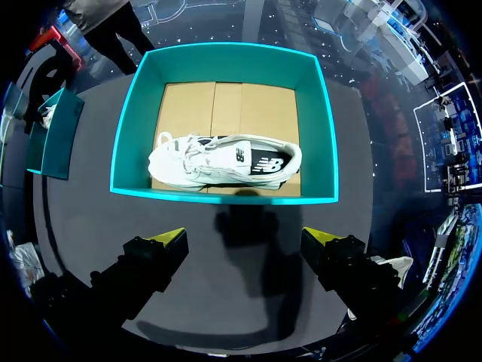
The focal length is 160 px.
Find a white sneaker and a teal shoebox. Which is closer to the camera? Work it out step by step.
White sneaker: at (191, 162), depth ~ 25.6 cm
Teal shoebox: at (205, 62), depth ~ 28.6 cm
Depths: 25.6 < 28.6
Closer to the camera: white sneaker
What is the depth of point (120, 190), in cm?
19.4
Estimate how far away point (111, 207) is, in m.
0.316
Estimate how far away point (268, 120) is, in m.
0.366
